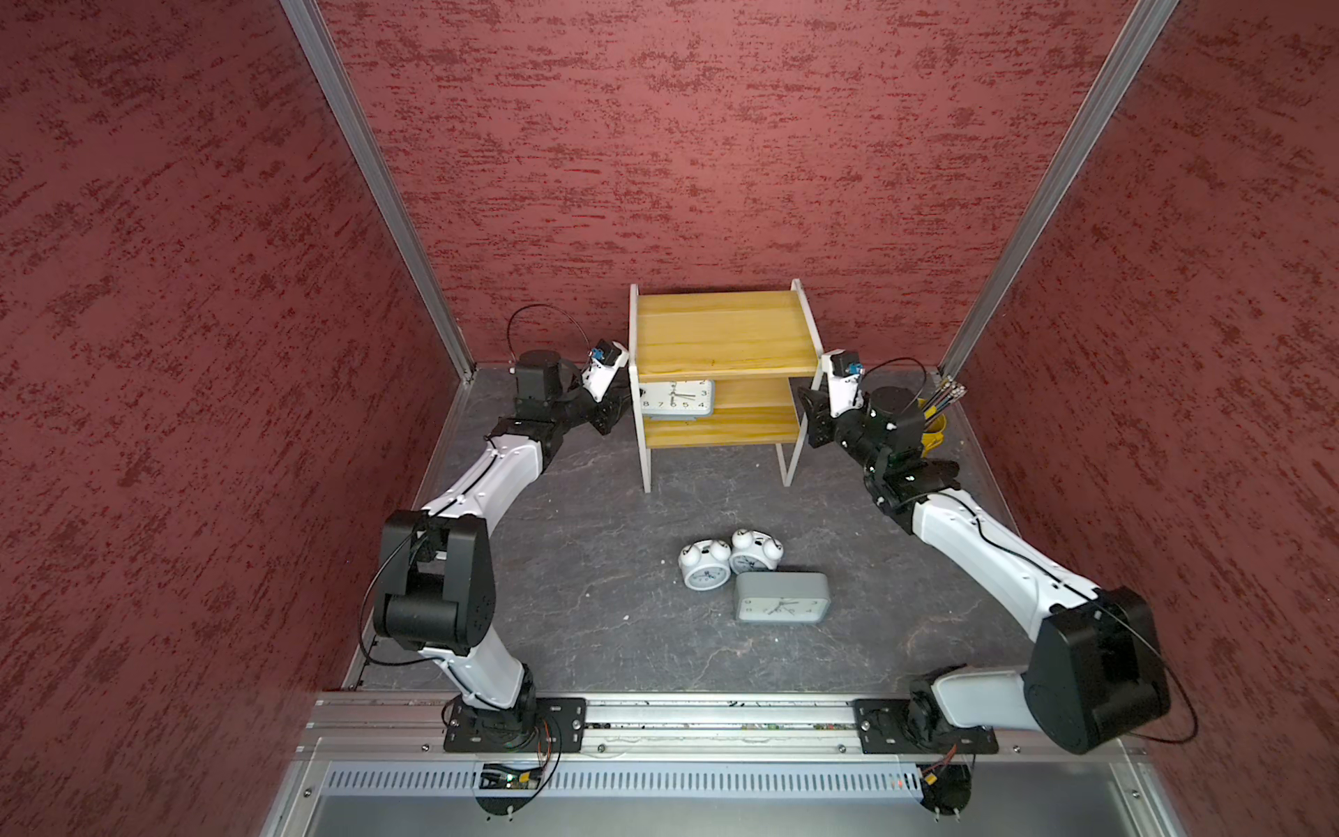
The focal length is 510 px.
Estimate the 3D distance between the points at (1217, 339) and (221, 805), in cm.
137.1
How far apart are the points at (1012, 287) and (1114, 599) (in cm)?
79.3
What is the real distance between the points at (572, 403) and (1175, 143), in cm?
92.5
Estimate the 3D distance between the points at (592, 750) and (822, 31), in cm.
110.4
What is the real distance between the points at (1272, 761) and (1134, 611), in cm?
40.4
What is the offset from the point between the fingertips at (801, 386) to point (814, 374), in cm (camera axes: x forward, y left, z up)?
-5.0, -0.8, 1.4
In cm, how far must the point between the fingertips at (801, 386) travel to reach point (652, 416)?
27.4
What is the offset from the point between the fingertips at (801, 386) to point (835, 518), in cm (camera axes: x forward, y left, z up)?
16.0, -10.3, -24.8
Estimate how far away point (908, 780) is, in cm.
72.0
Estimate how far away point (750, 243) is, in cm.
100.6
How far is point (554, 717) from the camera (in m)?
0.758
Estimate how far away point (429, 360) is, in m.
1.113
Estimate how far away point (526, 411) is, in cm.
71.2
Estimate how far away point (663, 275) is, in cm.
107.0
